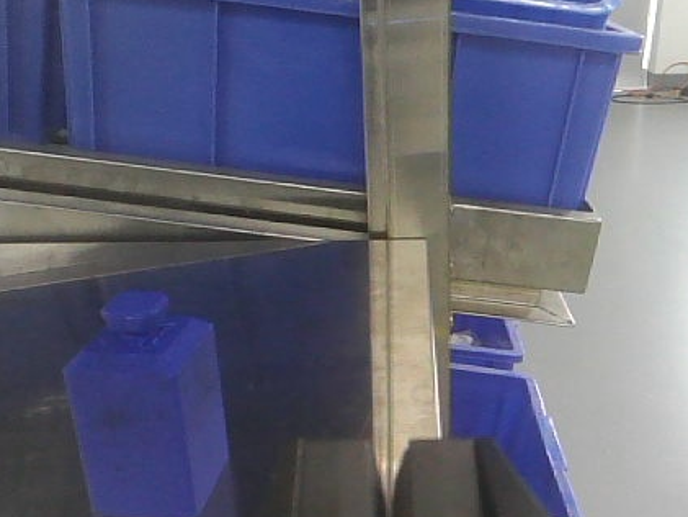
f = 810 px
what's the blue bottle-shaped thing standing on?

a dark, shiny metal shelf

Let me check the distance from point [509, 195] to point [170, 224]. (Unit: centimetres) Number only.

27.2

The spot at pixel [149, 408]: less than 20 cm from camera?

Nope.

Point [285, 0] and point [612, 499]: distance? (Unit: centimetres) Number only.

110.2

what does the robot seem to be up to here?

It looks like the gripper is working at a metal rack, possibly to pick up or place the blue bottle-shaped object.

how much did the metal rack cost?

can't tell from a photo

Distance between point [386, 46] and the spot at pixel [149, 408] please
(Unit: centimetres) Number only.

33.9

